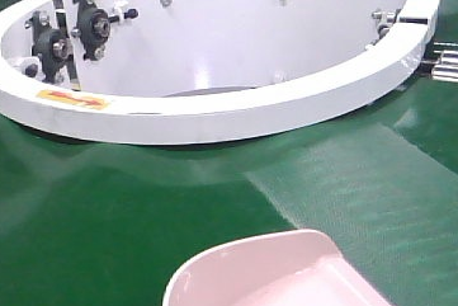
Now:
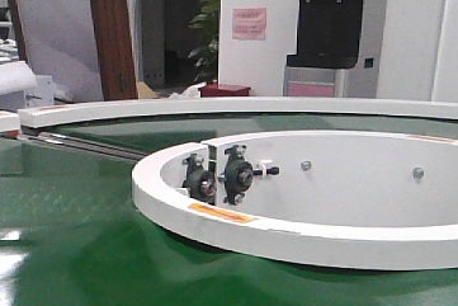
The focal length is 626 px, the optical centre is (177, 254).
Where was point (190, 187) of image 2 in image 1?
[41, 52]
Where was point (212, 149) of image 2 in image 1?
[57, 0]
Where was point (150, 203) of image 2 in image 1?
out of view
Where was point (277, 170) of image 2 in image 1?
[135, 13]
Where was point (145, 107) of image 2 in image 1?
out of view
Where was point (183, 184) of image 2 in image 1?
[32, 51]
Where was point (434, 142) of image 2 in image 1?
out of view
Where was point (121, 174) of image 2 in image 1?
out of view
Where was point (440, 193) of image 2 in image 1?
[306, 14]
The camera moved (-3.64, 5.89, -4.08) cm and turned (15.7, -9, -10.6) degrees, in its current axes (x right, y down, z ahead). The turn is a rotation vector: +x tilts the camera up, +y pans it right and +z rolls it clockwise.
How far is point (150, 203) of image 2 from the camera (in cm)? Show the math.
In image 1: out of view, so can't triangulate
Depth ≈ 76.5 cm
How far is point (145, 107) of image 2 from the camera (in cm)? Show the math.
In image 1: out of view, so can't triangulate
Depth ≈ 160.3 cm
